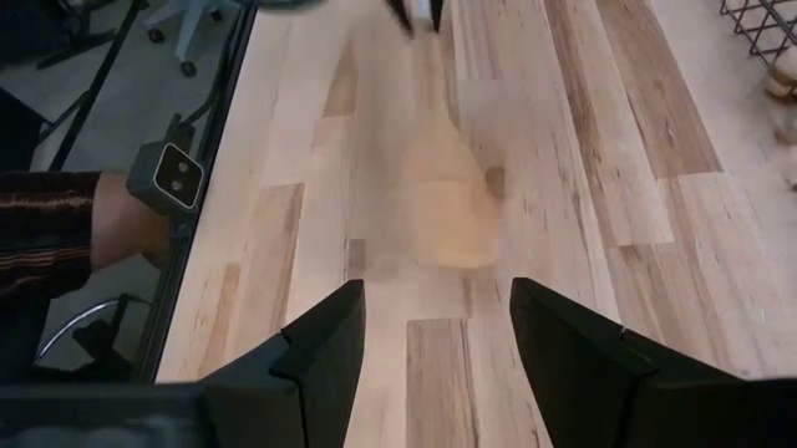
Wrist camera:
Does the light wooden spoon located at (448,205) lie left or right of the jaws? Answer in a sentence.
For the light wooden spoon located at (448,205), it's right.
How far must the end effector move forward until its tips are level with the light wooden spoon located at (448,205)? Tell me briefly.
About 19.1 cm along the axis.
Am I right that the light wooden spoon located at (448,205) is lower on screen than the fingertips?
No.
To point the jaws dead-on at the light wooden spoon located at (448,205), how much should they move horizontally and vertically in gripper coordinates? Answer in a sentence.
Aligning the claw with the light wooden spoon located at (448,205) in the gripper's own frame takes 2.1 cm to the right and 3.7 cm down.
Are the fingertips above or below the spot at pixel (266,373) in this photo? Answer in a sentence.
The fingertips appear above the spot at pixel (266,373) in the photo.
